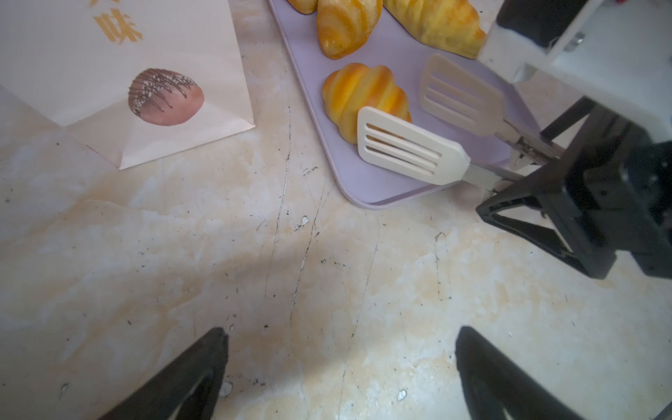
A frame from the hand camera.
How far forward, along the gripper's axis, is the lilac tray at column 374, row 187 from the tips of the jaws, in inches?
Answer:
about 5.7 inches
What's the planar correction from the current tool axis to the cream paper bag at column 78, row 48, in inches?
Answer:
left by 4.8 inches, up by 3.9 inches
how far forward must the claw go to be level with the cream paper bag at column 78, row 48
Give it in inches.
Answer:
about 2.8 inches
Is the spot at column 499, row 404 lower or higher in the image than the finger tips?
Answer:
lower
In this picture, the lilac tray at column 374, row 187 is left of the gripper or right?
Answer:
right
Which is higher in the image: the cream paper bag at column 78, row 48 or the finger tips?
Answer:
the cream paper bag at column 78, row 48
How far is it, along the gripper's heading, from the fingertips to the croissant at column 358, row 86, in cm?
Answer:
about 16.0 centimetres
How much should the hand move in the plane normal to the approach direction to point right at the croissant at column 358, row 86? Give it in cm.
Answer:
right by 1.7 centimetres, up by 8.3 centimetres
